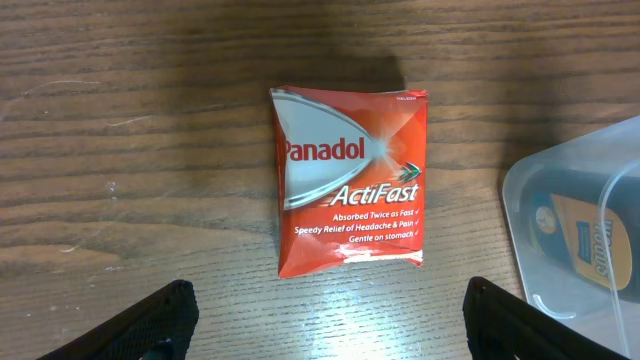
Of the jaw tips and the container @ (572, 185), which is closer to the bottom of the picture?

The jaw tips

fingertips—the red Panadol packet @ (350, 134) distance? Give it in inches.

2.7 in

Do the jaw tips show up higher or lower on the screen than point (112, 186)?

Lower

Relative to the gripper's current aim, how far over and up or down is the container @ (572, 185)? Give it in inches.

Right: 4.6 in / up: 0.2 in

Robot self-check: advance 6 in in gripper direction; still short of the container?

Nope

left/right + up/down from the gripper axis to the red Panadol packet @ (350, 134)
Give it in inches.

Right: 0.5 in / up: 1.1 in

